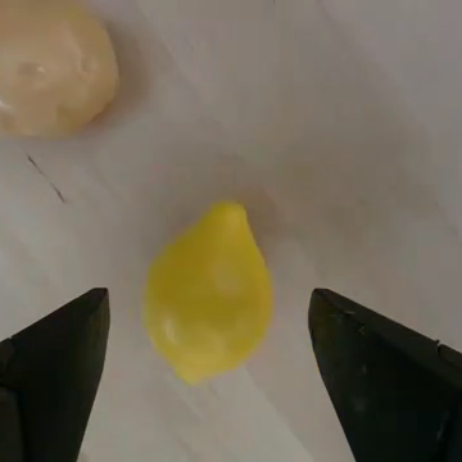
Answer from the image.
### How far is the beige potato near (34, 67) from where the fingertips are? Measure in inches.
3

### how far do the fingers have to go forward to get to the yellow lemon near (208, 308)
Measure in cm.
1

